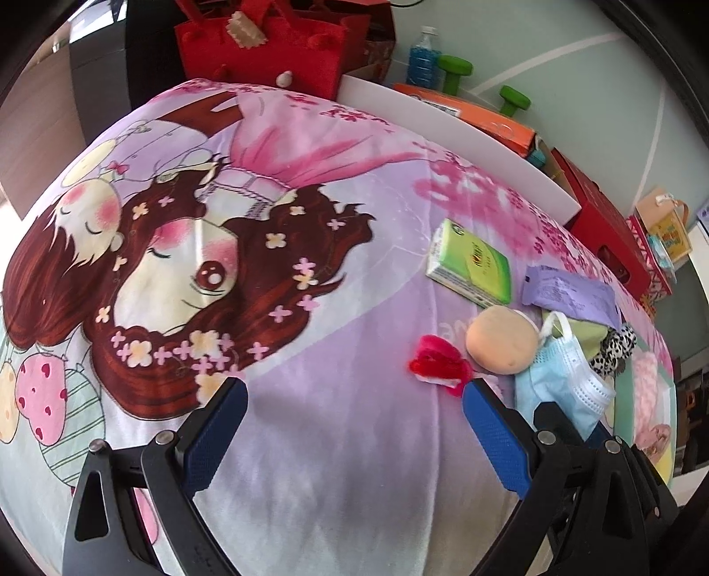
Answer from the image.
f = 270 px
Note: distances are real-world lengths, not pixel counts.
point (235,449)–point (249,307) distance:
75 mm
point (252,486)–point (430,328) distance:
132 mm
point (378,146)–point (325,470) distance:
280 mm
